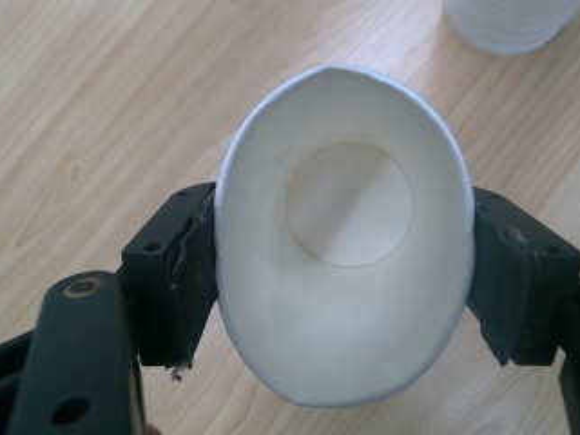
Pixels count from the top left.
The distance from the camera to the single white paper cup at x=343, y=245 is 0.128 m.
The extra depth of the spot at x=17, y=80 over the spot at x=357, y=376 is 0.189 m.
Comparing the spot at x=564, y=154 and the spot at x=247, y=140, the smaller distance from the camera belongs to the spot at x=247, y=140.
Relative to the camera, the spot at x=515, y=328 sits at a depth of 0.074 m.
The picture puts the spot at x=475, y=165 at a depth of 0.228 m.
